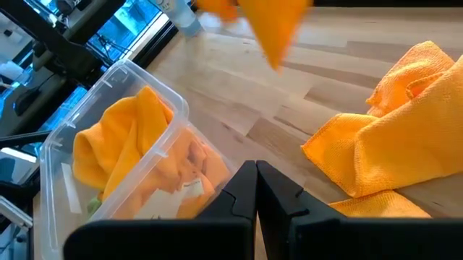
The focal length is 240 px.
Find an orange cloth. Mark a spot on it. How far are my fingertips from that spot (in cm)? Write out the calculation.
Where the fingertips would meet: pixel (258, 170), depth: about 10.9 cm
Orange cloth: pixel (388, 149), depth: about 22.2 cm
Forward = object depth - fingertip depth = 22.2 - 10.9 = 11.3 cm
Right of the fingertips: about 13.4 cm
Down from the fingertips: about -0.1 cm
Straight-line distance = sqrt(forward^2 + right^2 + down^2) = sqrt(11.3^2 + 13.4^2 + (-0.1)^2) = 17.5 cm
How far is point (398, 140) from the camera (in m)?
0.21
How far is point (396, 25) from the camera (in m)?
0.32
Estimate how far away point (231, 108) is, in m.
0.41
